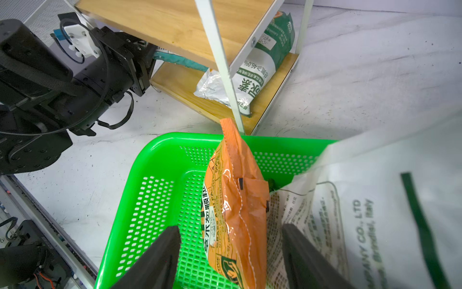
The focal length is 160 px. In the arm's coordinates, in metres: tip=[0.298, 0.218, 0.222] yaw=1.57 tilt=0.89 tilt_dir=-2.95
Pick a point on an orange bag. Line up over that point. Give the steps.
Orange bag: pixel (232, 200)
Going straight down, the gripper lands at: (240, 229)
Error right in the image: about -0.006 m
Error up in the image: about 0.021 m
Image right, in the arm's axes = (cos(yaw), sin(yaw)) = (cos(1.57), sin(1.57)) = (0.001, 1.000)
Image up, in the arm's axes = (-sin(yaw), cos(yaw)) = (-1.000, 0.001)
Move = error right * image right + error up * image up = -0.006 * (0.001, 1.000) + 0.021 * (-1.000, 0.001) = (-0.021, -0.006) m
New position = tip + move = (0.298, 0.218) + (-0.021, -0.006) = (0.277, 0.212) m
Distance to move = sqrt((-0.021)^2 + (-0.006)^2) = 0.022 m
Lined up already (within 0.02 m)? 0.022 >= 0.02, so no
